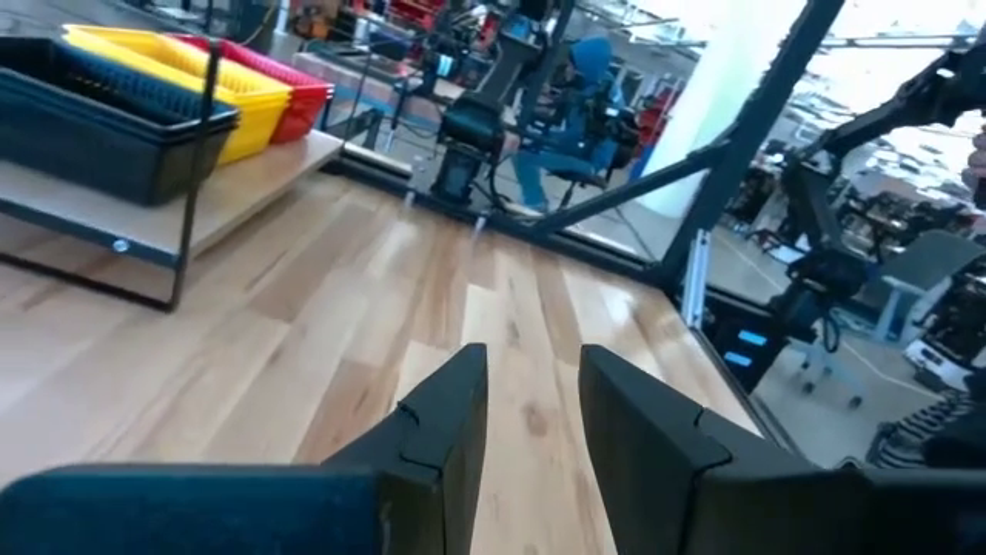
tool tip to the black basket @ (97,121), in tool frame

Left: 264 mm; up: 45 mm; forward: 232 mm.

